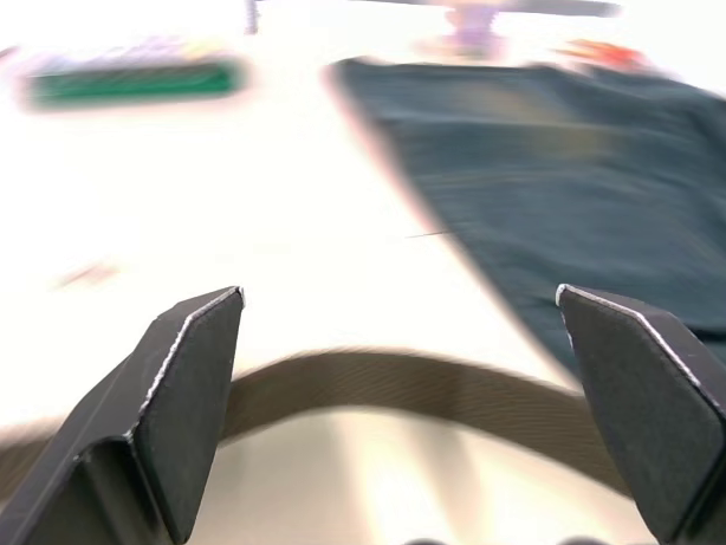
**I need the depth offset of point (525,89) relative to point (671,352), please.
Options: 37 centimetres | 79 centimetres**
37 centimetres

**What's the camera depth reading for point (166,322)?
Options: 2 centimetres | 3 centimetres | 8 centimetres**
8 centimetres

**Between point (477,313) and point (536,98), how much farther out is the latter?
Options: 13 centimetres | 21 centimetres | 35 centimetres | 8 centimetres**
21 centimetres

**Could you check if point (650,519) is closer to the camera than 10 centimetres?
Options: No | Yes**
Yes

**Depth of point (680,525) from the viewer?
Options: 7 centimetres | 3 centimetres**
7 centimetres

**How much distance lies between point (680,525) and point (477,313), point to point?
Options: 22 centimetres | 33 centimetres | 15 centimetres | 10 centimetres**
15 centimetres

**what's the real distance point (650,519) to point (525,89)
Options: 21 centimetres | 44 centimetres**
44 centimetres

